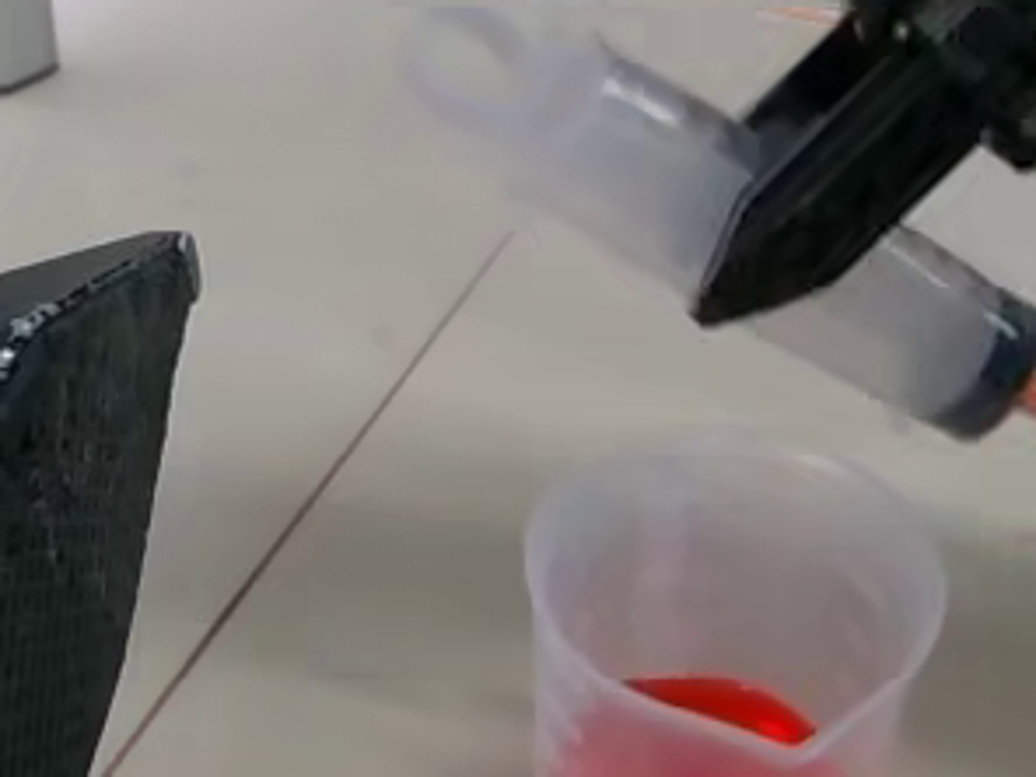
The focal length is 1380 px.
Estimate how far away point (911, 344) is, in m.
0.282
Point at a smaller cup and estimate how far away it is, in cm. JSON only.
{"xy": [768, 673], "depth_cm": 28.7}
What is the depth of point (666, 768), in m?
0.240
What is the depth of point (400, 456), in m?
0.393
